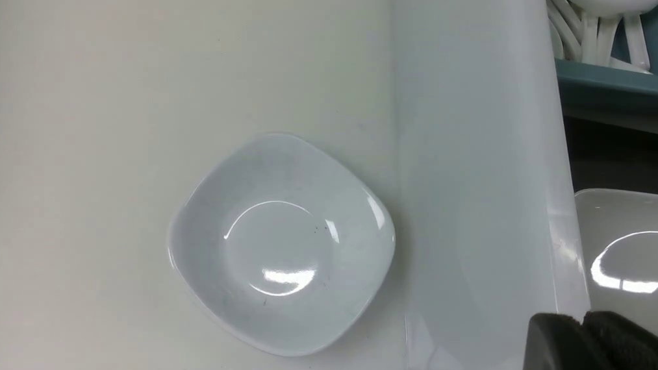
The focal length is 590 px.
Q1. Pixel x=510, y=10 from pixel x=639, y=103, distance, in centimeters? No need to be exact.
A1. 18 cm

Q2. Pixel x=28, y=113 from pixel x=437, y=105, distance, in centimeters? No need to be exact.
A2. 26 cm

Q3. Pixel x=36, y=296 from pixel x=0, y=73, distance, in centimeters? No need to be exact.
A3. 15 cm

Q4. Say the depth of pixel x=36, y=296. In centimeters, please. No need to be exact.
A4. 34 cm

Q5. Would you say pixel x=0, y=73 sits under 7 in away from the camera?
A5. No

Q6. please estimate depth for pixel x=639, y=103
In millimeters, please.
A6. 431 mm

